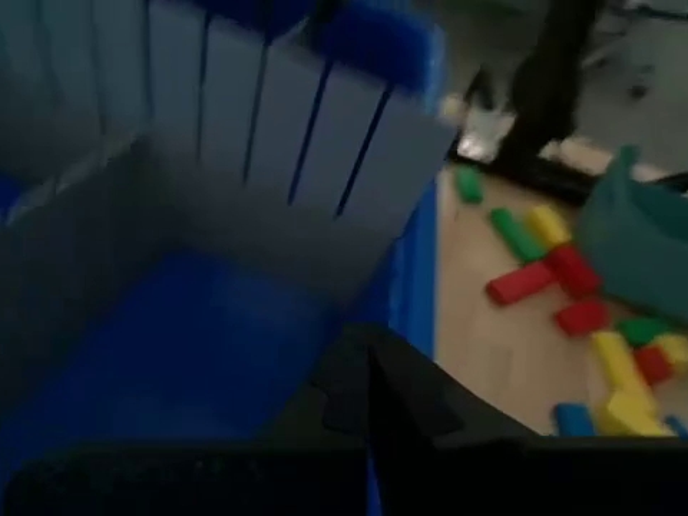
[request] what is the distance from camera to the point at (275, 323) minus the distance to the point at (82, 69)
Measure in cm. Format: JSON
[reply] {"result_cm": 9.1}
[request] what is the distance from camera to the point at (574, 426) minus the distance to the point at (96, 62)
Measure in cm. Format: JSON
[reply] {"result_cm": 11.6}
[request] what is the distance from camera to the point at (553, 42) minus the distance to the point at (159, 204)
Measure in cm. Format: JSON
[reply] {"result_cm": 18.9}
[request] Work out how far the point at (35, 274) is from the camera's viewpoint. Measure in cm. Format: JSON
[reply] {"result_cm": 26.7}
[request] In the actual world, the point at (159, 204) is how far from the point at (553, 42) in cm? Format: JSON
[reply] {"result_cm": 48.7}
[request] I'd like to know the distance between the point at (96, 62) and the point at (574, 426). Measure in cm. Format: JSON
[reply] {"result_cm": 46.3}
